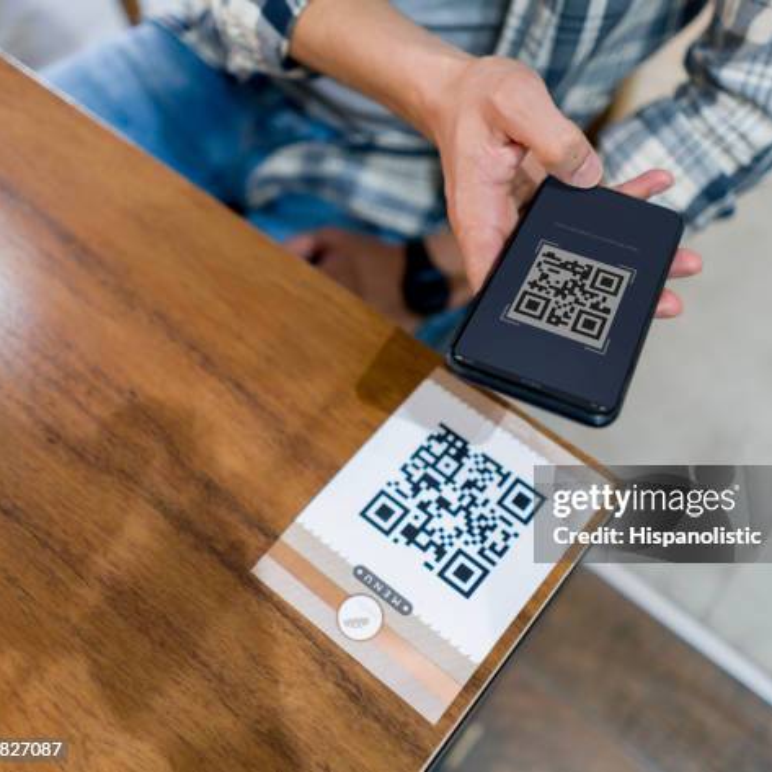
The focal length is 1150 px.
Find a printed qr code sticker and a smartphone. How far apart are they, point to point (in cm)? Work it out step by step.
Printed qr code sticker: pixel (421, 541), depth ~ 57.1 cm
Smartphone: pixel (568, 302), depth ~ 58.0 cm
Difference in the image plane ~ 13.9 cm
Depth difference = 58.0 - 57.1 = 0.9 cm
Straight-line distance = sqrt(difference in the image plane**2 + depth difference**2) = sqrt(13.9**2 + 0.9**2) = 13.9 cm
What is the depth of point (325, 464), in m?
0.582
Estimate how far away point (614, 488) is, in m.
0.587
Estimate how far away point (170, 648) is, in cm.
53.7
